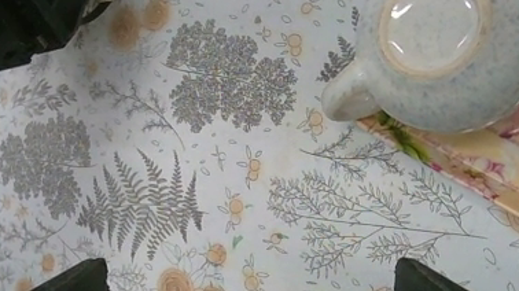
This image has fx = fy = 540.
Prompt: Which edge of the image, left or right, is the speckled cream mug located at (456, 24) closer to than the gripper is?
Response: Right.

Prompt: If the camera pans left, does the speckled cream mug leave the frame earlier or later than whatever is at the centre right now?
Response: Earlier.

